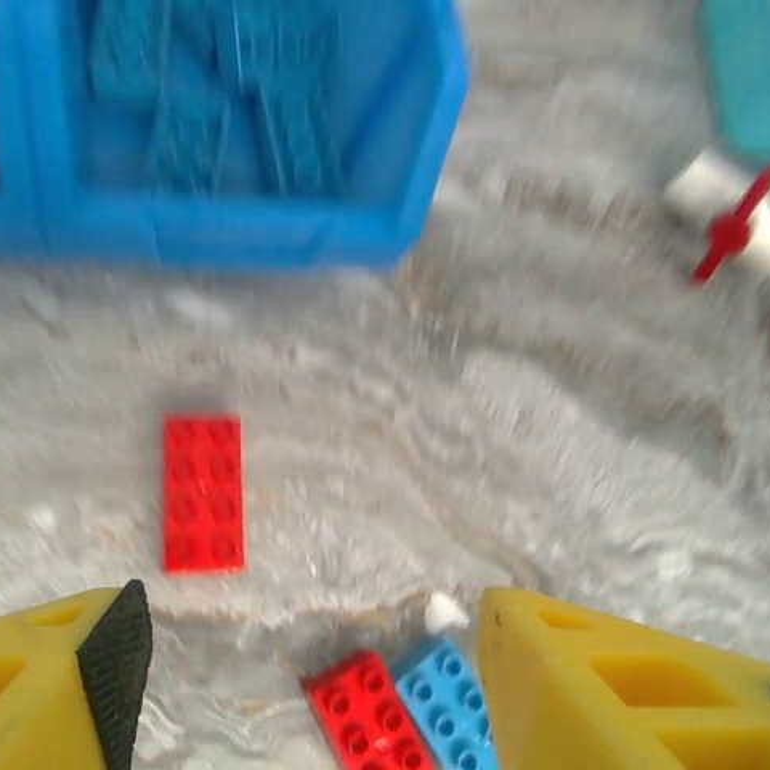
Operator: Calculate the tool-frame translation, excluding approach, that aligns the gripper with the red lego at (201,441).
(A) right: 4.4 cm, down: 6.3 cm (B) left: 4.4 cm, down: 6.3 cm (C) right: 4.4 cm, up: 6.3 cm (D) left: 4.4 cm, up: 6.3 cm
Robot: (B) left: 4.4 cm, down: 6.3 cm
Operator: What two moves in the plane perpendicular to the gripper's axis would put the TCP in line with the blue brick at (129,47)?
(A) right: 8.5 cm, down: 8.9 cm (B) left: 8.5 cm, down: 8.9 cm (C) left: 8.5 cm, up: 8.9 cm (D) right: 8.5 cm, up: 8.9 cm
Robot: (C) left: 8.5 cm, up: 8.9 cm
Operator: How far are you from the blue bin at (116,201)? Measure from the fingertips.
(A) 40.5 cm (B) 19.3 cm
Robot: (B) 19.3 cm
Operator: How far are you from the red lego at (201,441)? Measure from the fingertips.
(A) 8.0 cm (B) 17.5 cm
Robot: (B) 17.5 cm
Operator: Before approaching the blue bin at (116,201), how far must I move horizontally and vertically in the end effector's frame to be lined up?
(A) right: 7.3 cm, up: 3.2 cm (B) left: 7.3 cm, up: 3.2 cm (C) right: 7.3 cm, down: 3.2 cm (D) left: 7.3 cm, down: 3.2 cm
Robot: (B) left: 7.3 cm, up: 3.2 cm
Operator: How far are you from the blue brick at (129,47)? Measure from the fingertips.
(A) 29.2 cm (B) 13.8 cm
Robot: (A) 29.2 cm
